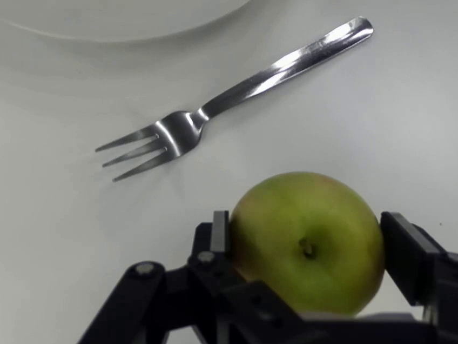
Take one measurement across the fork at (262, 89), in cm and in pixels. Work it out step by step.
Real size: about 17.8 cm
Edge pixels: (116, 163), (371, 35)
Apparent size = sqrt((371 - 116)^2 + (163 - 35)^2) = 285 px
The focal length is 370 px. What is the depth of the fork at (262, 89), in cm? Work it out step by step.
Depth = focal length * real size / apparent size = 370 * 17.8 / 285 = 23.1 cm
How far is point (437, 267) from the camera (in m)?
0.117
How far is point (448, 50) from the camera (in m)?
0.242
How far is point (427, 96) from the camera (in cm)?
23.7
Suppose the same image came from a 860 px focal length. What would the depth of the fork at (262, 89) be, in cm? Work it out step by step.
Depth = focal length * real size / apparent size = 860 * 17.8 / 285 = 53.7 cm
